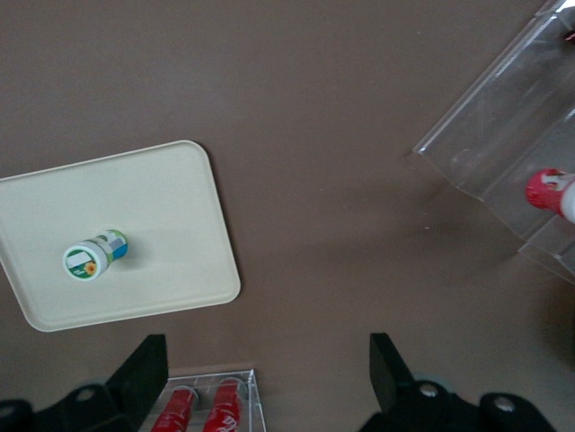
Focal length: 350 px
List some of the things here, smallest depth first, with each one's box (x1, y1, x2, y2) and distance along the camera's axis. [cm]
red bottle: [526, 168, 575, 223], 38.2 cm
clear plastic container: [414, 0, 575, 283], 49.1 cm
white tray: [0, 141, 240, 331], 53.7 cm
red bottle: [151, 386, 199, 432], 55.3 cm
red bottle: [203, 378, 247, 432], 57.3 cm
clear plastic container: [139, 370, 266, 432], 60.0 cm

